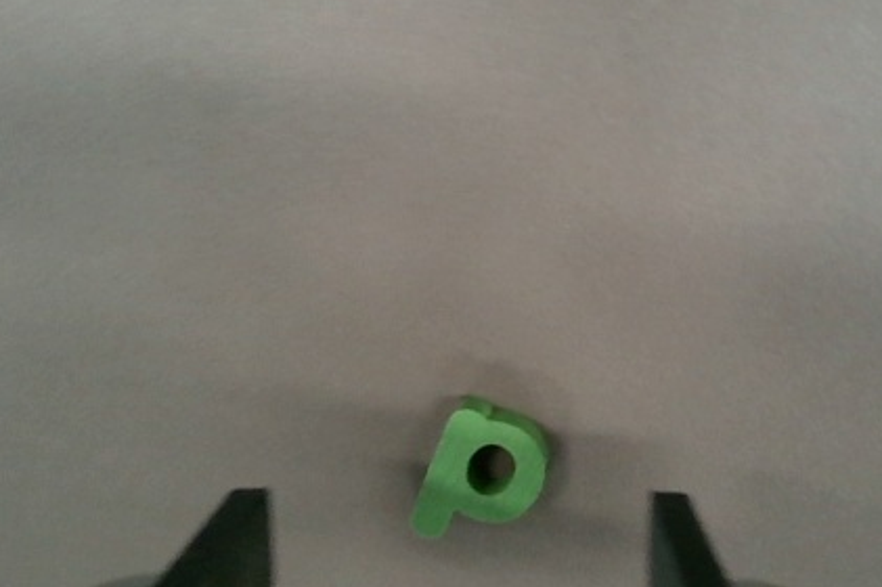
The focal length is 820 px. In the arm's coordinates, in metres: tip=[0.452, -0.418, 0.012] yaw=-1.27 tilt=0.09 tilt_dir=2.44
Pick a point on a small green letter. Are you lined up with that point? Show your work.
Small green letter: pixel (487, 435)
Spot straight below the gripper: (466, 522)
Offset right in the picture ≈ 0.005 m
Offset up in the picture ≈ 0.020 m
Picture right, in the arm's axes = (cos(yaw), sin(yaw)) = (cos(-1.27), sin(-1.27)) = (0.296, -0.955)
Picture up, in the arm's axes = (-sin(yaw), cos(yaw)) = (0.955, 0.296)
Move = offset right × picture right + offset up × picture up = 0.005 × (0.296, -0.955) + 0.020 × (0.955, 0.296) = (0.021, 0.001) m
Target = tip + move = (0.452, -0.418) + (0.021, 0.001) = (0.473, -0.417) m
Distance to move = √(0.021² + 0.001²) = 0.021 m
Lined up (within 0.02 m)? 0.021 ≥ 0.02, so no
